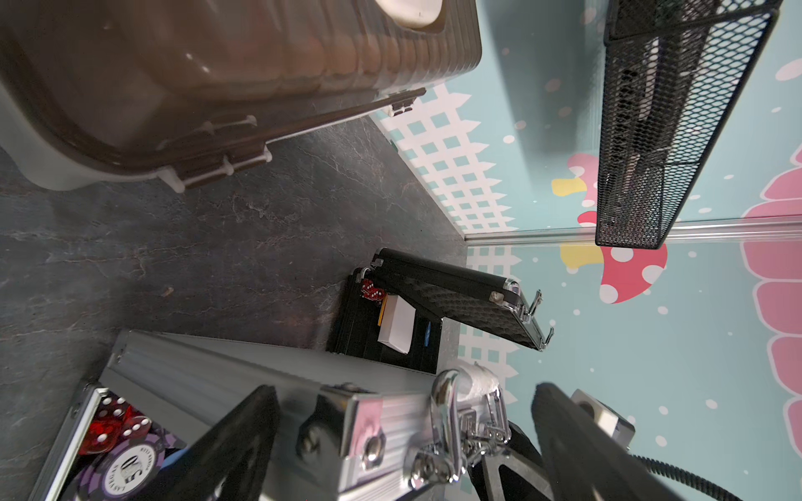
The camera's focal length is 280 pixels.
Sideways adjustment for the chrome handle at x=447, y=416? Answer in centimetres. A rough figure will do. 2 to the right
